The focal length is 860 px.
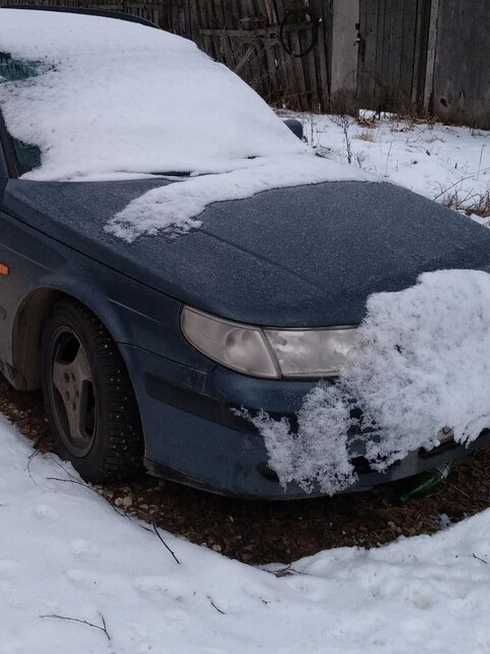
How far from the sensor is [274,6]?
11.2 meters

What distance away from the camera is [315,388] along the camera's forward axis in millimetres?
2619

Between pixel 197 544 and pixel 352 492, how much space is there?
1.82 ft

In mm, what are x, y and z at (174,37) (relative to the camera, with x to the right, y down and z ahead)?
(-371, -1522, 4439)

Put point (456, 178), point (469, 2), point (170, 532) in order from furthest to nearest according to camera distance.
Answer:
point (469, 2), point (456, 178), point (170, 532)

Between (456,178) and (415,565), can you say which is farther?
(456,178)

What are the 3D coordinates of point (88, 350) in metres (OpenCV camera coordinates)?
(-0.54, 0.08, 2.97)

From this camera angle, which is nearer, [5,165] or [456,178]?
[5,165]

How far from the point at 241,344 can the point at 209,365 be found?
4.7 inches

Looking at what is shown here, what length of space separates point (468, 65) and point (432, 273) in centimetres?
801

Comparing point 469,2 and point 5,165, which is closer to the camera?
point 5,165

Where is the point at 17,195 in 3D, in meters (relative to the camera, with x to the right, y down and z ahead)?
(-0.87, -0.50, 3.23)

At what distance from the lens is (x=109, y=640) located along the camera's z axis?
2.43 metres

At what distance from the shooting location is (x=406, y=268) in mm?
2917

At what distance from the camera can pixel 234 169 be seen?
3626mm

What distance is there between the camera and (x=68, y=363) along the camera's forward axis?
10.4 feet

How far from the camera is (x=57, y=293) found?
3.16 m

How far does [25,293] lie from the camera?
3.18 m

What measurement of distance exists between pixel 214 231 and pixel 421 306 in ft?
2.41

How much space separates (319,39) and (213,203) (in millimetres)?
8653

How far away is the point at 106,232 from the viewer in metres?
2.95

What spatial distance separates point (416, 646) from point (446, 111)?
889cm

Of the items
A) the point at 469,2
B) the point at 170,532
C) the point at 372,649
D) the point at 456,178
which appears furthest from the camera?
the point at 469,2
